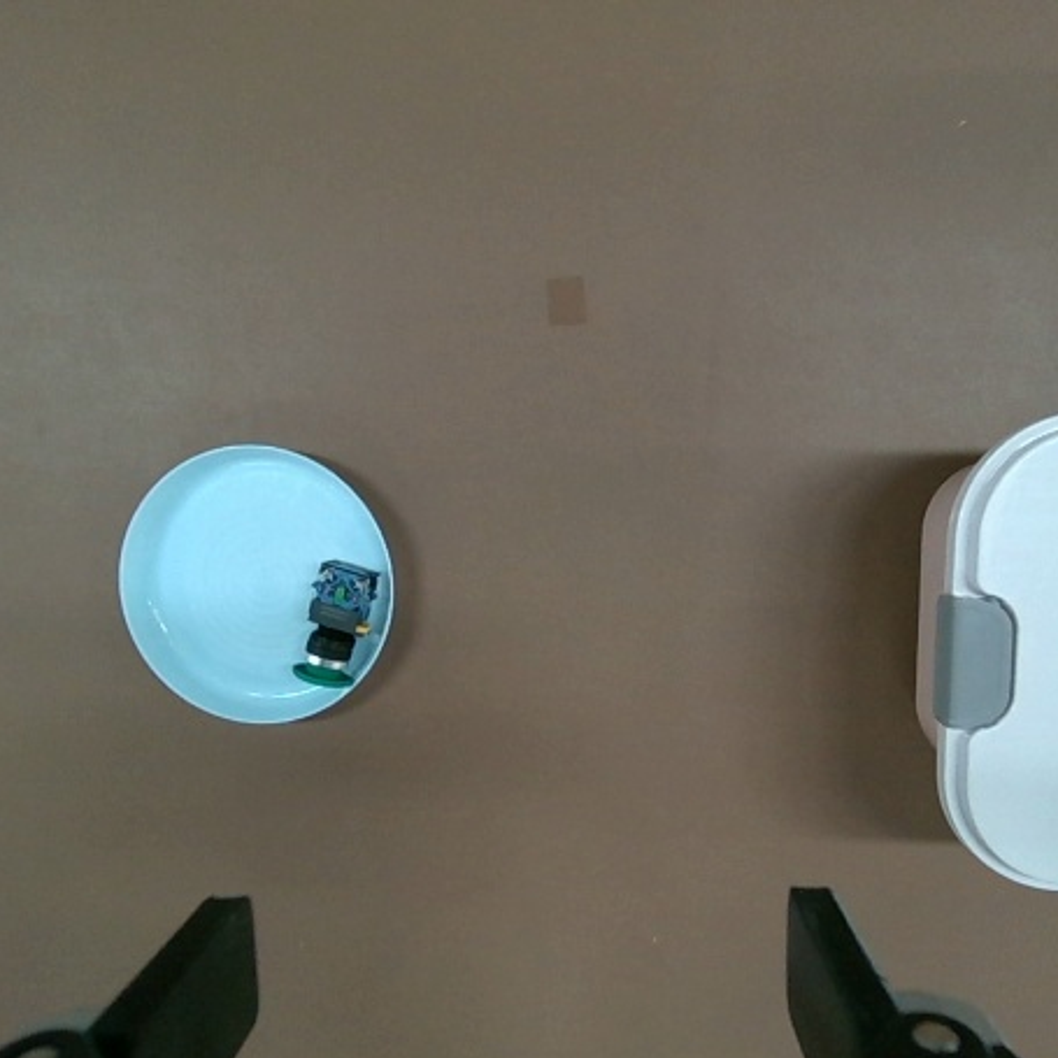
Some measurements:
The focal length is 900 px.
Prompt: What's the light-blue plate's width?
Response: 182 millimeters

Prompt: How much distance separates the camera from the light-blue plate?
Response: 604 millimeters

